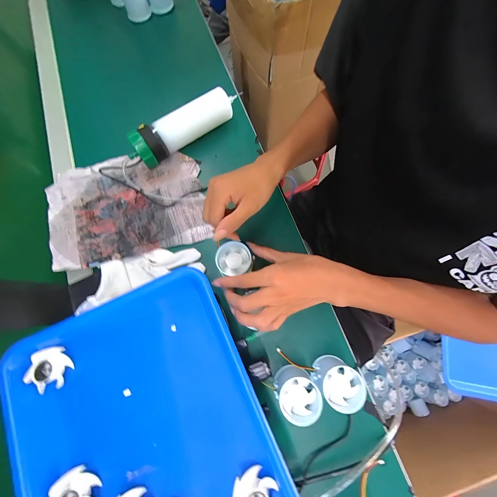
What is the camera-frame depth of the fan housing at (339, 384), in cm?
29.0
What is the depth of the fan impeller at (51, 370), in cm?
25.2
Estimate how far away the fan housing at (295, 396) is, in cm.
29.0
